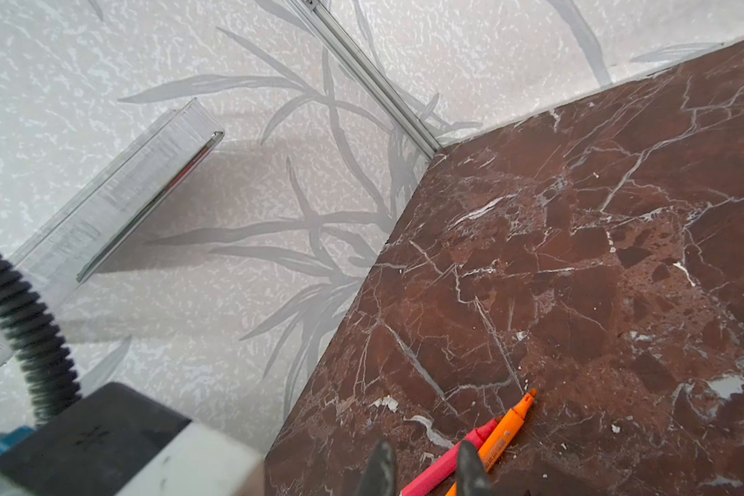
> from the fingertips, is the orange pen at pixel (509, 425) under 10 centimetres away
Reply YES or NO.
NO
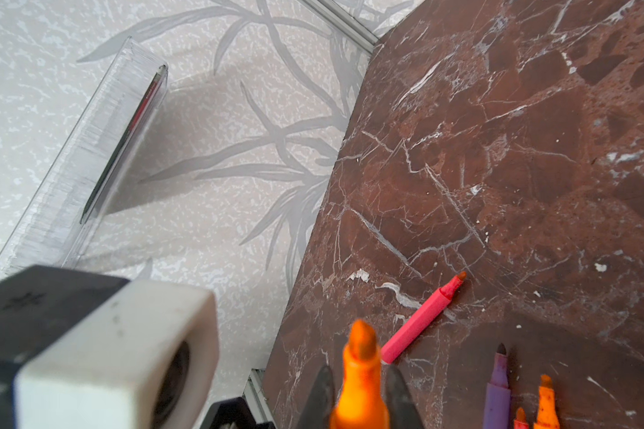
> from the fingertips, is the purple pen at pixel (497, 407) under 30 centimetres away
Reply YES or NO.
YES
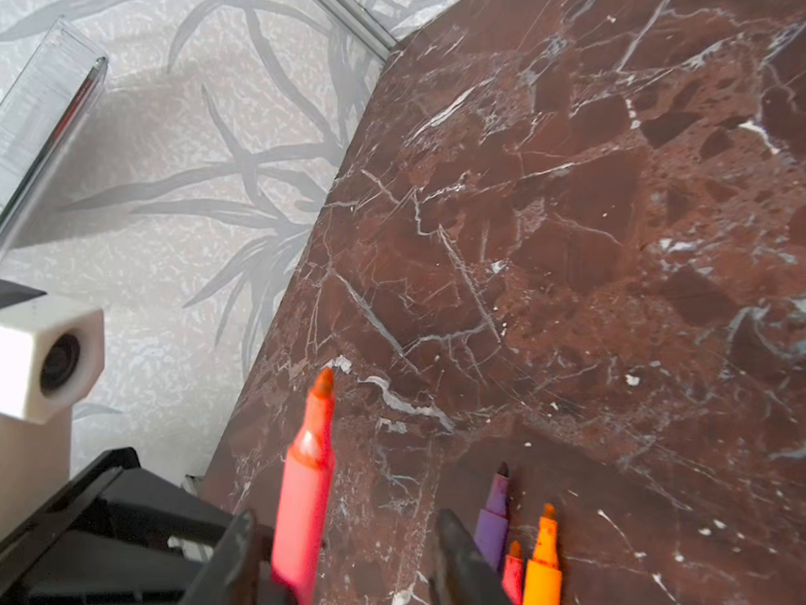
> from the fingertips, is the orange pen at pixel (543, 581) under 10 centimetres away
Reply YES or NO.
NO
